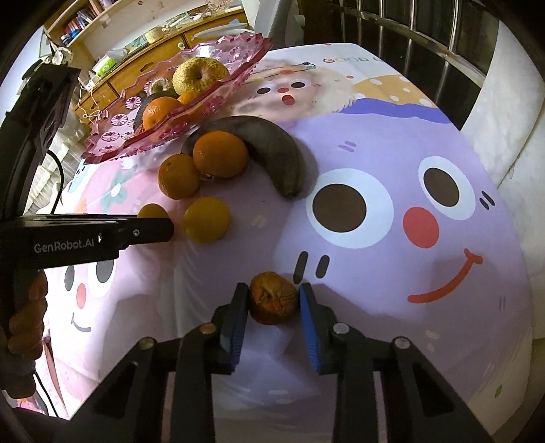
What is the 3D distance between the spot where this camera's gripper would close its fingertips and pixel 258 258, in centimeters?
2.9

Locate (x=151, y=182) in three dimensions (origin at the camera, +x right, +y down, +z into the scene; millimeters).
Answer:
(-138, -59, 203)

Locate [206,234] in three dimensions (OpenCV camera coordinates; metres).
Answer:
(-0.046, 0.000, 0.139)

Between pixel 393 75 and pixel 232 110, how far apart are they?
0.248 meters

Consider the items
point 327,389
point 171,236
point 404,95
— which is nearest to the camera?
point 327,389

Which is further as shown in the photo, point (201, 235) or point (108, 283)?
point (108, 283)

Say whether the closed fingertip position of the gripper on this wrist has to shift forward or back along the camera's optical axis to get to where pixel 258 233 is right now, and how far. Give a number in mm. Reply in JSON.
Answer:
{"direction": "forward", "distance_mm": 23}

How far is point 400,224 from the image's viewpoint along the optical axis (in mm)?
133

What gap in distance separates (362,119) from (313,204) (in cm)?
11.7

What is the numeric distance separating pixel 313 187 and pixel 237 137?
73 millimetres

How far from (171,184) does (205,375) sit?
14.9 cm

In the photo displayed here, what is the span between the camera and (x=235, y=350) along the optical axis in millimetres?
74

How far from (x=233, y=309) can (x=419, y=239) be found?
5.30 inches

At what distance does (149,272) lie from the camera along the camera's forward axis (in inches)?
6.32

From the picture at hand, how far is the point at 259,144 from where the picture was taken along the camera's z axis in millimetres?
155

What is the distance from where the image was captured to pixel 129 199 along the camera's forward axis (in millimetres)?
203

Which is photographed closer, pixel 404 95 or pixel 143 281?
pixel 143 281

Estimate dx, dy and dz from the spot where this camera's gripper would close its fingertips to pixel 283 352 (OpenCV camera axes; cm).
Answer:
(0.6, 4.0, -1.0)

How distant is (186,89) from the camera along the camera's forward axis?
18.6 centimetres

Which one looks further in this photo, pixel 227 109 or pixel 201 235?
pixel 227 109

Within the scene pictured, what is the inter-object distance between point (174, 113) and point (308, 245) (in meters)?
0.141

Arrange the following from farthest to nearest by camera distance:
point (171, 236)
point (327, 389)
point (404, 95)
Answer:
point (404, 95), point (171, 236), point (327, 389)

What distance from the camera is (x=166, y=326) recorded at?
5.51 inches

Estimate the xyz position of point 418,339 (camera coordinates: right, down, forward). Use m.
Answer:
(0.098, 0.070, 0.102)

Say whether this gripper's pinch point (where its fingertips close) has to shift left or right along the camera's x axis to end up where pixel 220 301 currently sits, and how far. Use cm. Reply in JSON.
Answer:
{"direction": "left", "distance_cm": 3.8}

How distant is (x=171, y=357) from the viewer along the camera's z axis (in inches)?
2.53

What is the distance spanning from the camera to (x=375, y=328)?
0.370 ft
